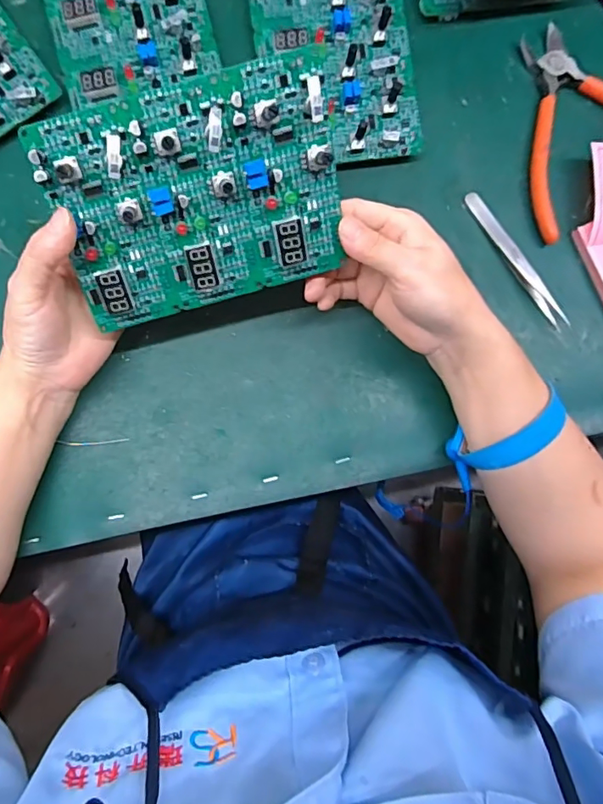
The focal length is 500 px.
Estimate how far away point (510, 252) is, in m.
0.343
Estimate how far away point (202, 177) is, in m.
0.255
